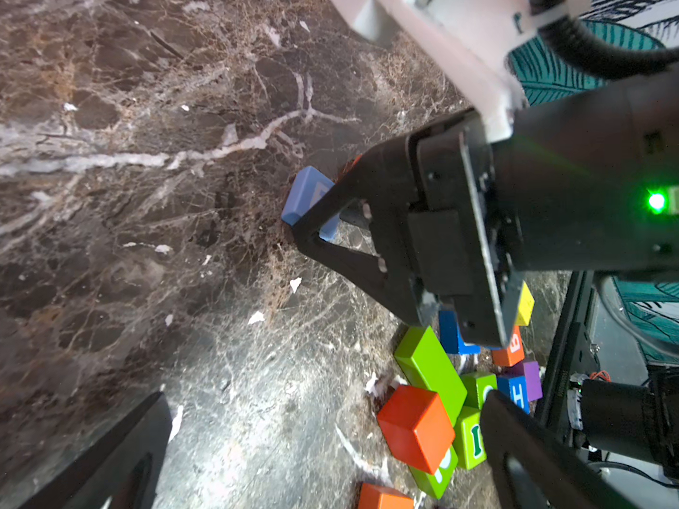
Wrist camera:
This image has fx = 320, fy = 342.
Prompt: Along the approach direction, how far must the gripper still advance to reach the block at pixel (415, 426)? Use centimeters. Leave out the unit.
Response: 4.7

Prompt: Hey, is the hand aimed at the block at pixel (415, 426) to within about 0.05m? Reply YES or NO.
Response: NO

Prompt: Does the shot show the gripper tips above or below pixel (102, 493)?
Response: above

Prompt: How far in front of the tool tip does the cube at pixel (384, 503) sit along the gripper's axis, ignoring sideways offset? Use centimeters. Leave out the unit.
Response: 2.7

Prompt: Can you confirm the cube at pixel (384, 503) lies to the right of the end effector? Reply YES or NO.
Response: YES

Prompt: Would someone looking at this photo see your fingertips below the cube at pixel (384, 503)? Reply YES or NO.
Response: NO

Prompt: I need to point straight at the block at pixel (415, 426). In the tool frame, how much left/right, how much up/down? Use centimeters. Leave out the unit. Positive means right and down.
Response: 5.0, 8.1

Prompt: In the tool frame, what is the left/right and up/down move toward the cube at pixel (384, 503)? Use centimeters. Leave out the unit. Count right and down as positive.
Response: 3.2, 11.1

